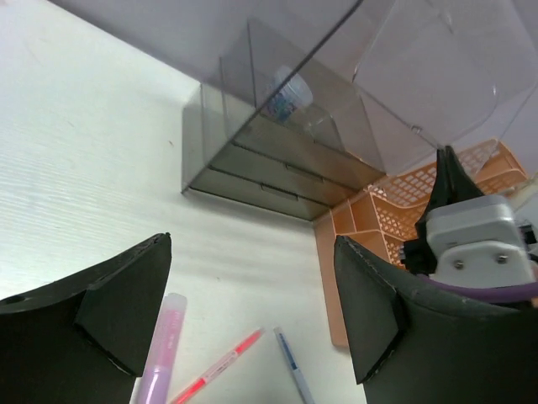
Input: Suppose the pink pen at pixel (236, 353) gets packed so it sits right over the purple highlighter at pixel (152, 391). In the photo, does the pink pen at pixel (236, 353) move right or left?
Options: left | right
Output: left
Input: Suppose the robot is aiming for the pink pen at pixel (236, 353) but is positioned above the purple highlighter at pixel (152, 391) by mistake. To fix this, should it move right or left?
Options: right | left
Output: right
